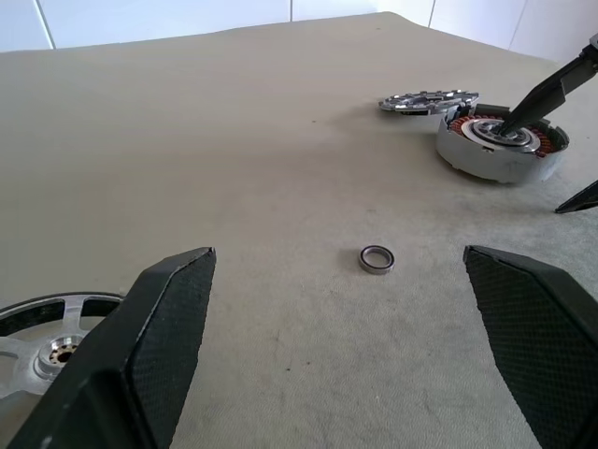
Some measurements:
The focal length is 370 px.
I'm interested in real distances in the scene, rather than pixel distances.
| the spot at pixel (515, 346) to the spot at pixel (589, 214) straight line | 0.23 m |
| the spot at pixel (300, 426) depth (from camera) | 0.14 m |
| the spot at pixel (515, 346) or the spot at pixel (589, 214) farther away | the spot at pixel (589, 214) |
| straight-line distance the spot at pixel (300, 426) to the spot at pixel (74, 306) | 0.10 m |
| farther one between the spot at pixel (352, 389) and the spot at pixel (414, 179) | the spot at pixel (414, 179) |
